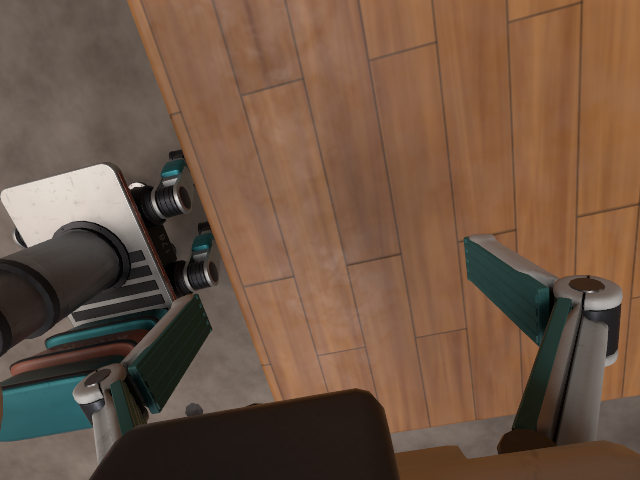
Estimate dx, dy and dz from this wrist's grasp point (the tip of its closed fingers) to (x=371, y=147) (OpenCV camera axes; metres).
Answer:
(0.061, -0.144, 0.232)

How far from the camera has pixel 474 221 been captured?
43.1 centimetres

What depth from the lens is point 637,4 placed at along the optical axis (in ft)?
1.135

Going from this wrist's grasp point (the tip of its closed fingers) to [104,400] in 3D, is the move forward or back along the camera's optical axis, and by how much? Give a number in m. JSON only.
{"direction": "back", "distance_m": 0.059}

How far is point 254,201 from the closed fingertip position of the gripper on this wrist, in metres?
0.286

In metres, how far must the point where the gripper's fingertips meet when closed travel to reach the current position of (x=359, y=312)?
0.329

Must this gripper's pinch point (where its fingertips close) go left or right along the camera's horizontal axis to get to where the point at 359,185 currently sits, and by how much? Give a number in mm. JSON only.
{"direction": "right", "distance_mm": 47}

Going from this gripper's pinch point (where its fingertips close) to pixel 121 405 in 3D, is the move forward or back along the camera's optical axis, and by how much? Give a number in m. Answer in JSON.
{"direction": "back", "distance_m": 0.071}

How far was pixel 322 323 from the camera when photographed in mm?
491

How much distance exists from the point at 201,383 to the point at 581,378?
182.8 centimetres

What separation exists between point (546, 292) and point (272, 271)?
1.274 ft

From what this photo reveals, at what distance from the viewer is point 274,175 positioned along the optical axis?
1.369ft

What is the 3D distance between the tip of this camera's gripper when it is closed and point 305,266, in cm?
29.0

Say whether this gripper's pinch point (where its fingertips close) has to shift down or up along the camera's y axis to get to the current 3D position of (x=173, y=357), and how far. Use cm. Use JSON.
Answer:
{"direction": "down", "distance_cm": 2.9}

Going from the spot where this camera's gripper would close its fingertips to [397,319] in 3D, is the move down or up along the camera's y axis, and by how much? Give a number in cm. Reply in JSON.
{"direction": "down", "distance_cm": 9.9}

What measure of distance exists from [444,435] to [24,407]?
181.8 cm

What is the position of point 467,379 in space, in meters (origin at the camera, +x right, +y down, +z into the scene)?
(0.246, 0.232, 0.520)

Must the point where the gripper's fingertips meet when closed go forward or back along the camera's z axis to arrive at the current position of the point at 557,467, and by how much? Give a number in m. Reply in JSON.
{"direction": "back", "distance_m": 0.130}

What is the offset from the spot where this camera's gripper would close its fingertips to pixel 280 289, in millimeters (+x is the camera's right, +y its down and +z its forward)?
(-65, 50, 302)

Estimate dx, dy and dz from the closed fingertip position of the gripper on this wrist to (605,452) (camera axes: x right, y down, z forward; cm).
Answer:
(3.2, 0.3, -13.0)
